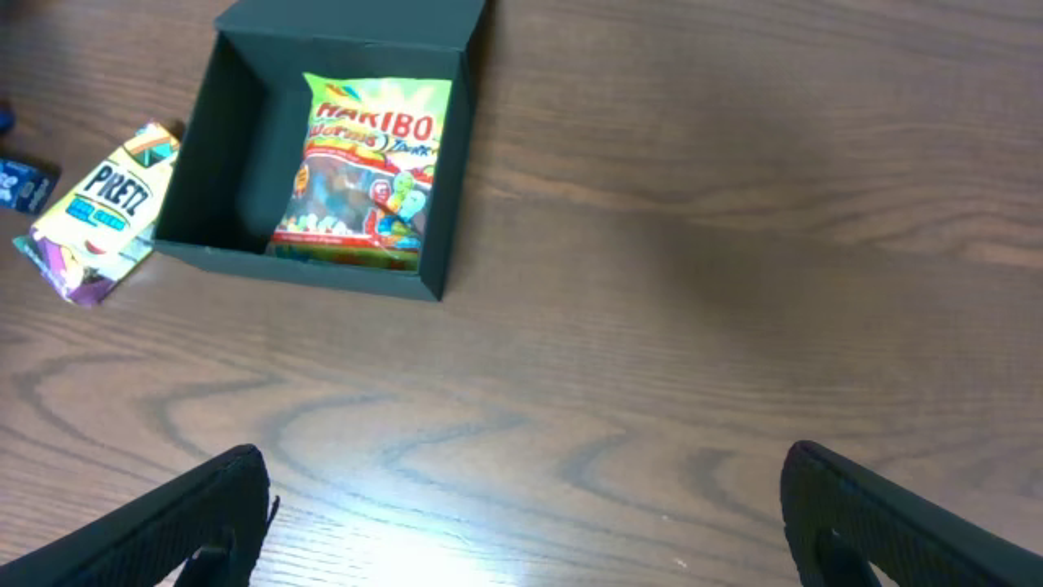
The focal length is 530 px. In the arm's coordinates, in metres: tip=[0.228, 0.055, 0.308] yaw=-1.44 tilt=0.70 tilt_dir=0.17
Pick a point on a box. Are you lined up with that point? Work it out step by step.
Box: pixel (328, 38)
Spot straight below the gripper: (531, 451)
Error right in the image ~ -0.153 m
Error up in the image ~ 0.303 m
Image right, in the arm's axes = (cos(yaw), sin(yaw)) = (cos(-1.44), sin(-1.44)) = (0.130, -0.991)
Image up, in the arm's axes = (-sin(yaw), cos(yaw)) = (0.991, 0.130)
Move = error right * image right + error up * image up = -0.153 * (0.130, -0.991) + 0.303 * (0.991, 0.130) = (0.280, 0.191) m
New position = tip + move = (0.228, 0.055) + (0.280, 0.191) = (0.508, 0.246) m
Length of the move = sqrt(0.280**2 + 0.191**2) = 0.339 m
Lined up (within 0.02 m)? 0.339 >= 0.02, so no
